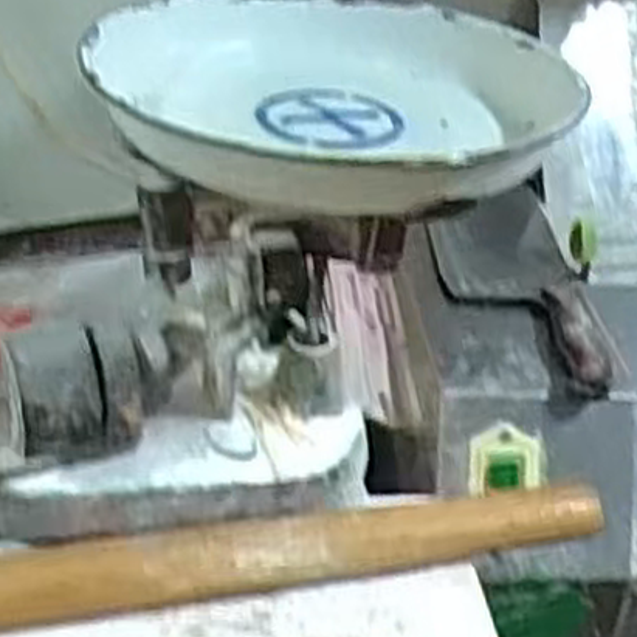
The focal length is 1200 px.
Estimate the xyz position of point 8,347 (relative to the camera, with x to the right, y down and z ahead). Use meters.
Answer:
(-0.160, 0.015, 0.633)

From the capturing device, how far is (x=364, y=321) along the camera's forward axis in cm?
86.4

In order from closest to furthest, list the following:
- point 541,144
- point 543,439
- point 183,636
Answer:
point 541,144 → point 183,636 → point 543,439

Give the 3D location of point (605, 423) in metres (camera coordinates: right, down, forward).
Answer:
(0.191, 0.070, 0.792)

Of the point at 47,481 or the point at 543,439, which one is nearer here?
the point at 47,481

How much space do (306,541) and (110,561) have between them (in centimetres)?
10.3

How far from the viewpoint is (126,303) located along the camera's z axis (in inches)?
27.40

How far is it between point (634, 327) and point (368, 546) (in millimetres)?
285

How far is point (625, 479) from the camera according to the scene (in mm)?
804

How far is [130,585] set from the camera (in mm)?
636

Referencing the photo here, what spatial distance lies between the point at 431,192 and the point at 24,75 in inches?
12.62

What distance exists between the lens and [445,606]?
669 mm

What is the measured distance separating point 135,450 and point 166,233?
12.9 cm

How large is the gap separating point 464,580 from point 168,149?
301 millimetres

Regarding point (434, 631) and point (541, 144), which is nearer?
point (541, 144)

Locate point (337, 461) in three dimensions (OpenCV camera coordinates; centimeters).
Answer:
(1.1, 8.3, 70.3)

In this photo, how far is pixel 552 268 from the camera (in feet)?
2.964

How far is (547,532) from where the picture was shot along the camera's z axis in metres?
0.698

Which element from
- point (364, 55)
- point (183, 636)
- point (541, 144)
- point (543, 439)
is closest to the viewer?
point (541, 144)

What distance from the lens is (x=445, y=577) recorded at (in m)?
0.682

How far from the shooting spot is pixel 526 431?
2.572 feet

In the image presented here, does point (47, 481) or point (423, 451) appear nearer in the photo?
point (47, 481)

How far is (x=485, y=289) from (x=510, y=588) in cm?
21.7
